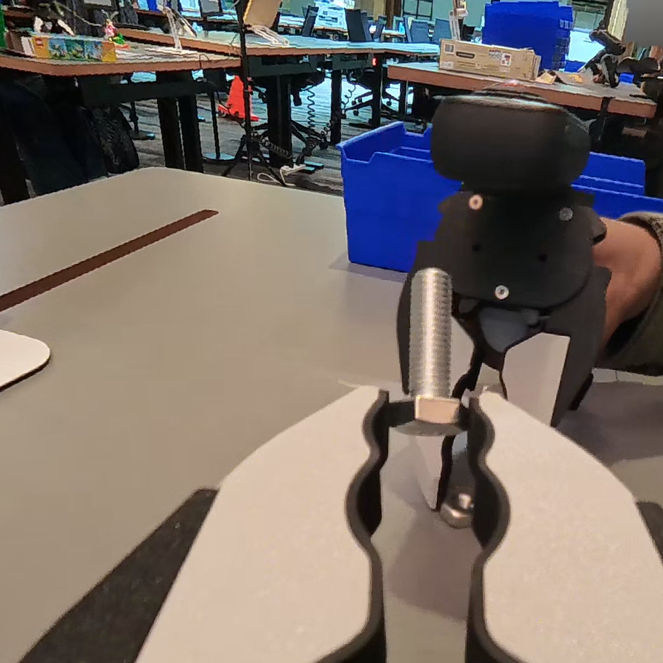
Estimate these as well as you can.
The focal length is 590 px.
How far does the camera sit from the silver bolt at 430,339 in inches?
5.1

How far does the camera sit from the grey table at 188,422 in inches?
13.3

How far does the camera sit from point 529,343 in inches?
10.1

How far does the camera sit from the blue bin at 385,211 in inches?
21.7

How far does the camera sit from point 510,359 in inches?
10.1

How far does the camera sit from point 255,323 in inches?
18.2

